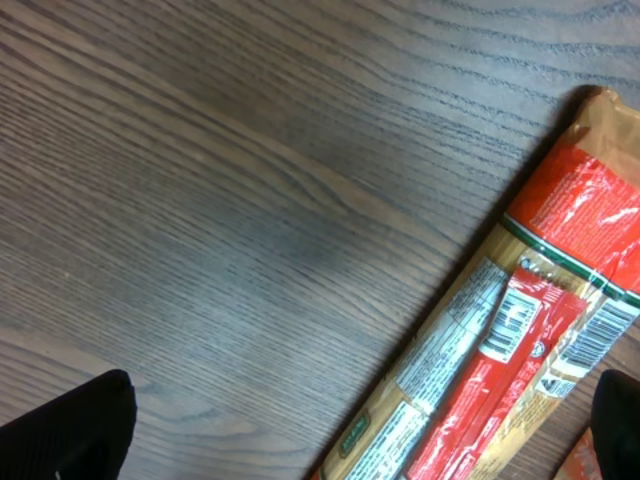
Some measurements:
### What is the depth value of the point at [35, 22]? (in inches) Round it. Digits only.
8

### Would the point at [346, 391] be farther from the viewpoint than the point at [604, 292]?
yes

### How far into the scene is the point at [423, 370], counting from the camera? (in inches) Round it. Digits only.
8

### Quick one: depth of the point at [87, 350]? (in inches) Round it. Digits only.
10

